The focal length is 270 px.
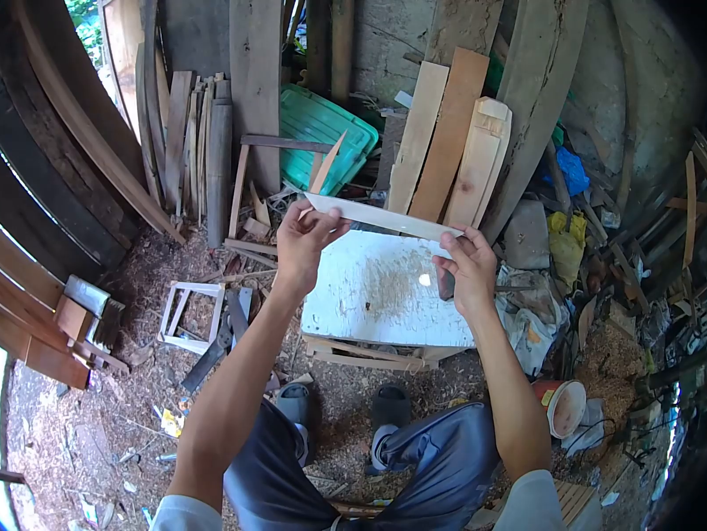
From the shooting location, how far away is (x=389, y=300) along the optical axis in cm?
52.5

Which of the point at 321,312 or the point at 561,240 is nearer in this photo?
the point at 321,312

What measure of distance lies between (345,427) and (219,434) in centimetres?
57.6

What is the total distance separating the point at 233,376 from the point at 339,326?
252 millimetres

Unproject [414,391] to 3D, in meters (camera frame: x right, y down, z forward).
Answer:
(0.193, 0.385, 0.760)

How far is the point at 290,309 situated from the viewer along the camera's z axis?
0.32m

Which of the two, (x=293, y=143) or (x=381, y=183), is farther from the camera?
(x=381, y=183)

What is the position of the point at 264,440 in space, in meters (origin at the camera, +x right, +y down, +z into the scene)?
(-0.115, 0.236, 0.297)

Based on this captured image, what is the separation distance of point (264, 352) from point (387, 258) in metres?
0.34

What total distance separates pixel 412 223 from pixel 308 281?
0.16 meters

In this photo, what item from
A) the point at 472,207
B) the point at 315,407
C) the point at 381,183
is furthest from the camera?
the point at 381,183

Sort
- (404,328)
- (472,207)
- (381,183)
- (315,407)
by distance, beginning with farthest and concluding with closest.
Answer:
1. (381,183)
2. (472,207)
3. (315,407)
4. (404,328)

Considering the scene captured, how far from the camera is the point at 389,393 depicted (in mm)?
727

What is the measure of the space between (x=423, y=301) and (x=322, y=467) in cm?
56.8

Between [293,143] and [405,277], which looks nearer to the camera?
[405,277]

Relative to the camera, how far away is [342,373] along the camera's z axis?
2.580 ft

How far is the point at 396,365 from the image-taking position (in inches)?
31.28

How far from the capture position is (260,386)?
0.28 meters

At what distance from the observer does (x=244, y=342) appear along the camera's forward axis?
287 mm

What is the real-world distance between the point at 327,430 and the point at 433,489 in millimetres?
467

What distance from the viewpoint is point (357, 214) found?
0.36 m

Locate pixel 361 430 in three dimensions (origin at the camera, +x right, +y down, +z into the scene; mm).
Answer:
(32, 487, 701)

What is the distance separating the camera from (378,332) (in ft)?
1.61
